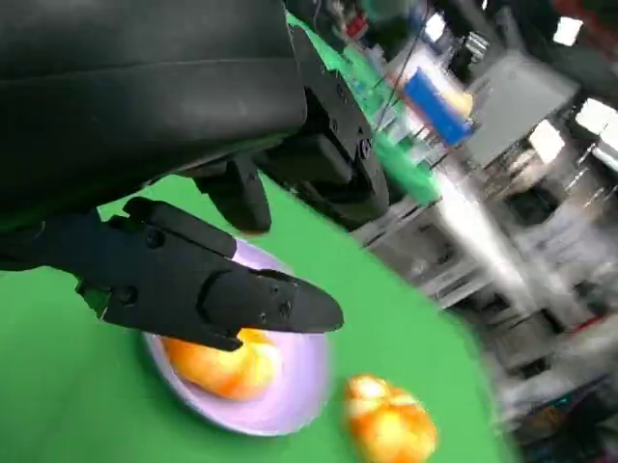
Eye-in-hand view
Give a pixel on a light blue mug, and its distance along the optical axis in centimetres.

can't see any light blue mug

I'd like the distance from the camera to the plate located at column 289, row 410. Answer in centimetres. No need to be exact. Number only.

33

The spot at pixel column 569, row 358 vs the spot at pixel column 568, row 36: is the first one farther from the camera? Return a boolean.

false

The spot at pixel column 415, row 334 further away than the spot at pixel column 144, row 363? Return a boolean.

true

